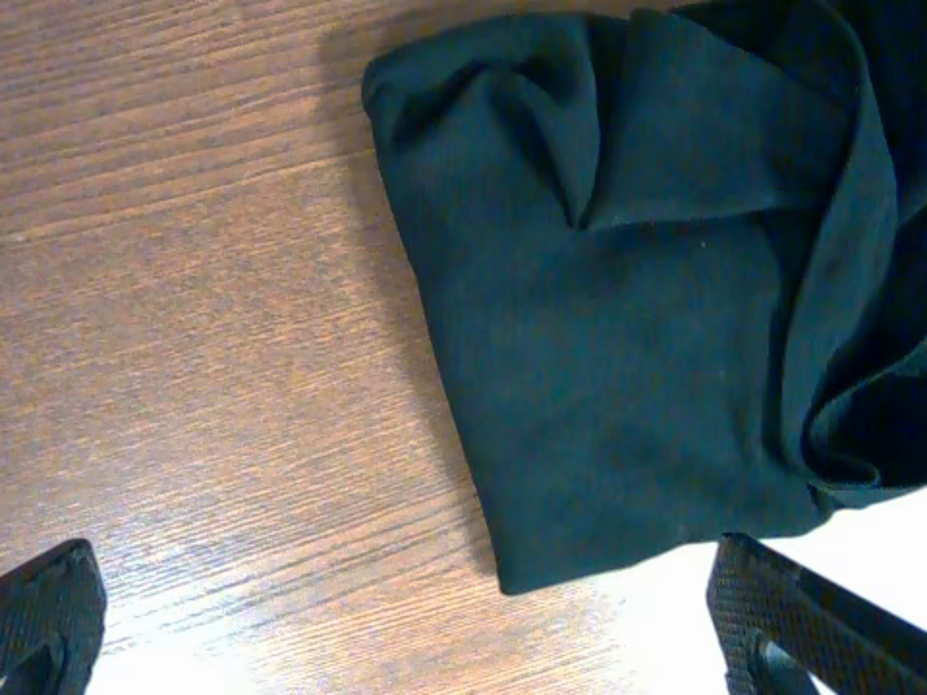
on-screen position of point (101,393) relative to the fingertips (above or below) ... above
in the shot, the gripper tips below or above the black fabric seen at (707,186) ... below
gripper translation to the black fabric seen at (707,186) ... right 0.105m, up 0.027m, forward 0.151m
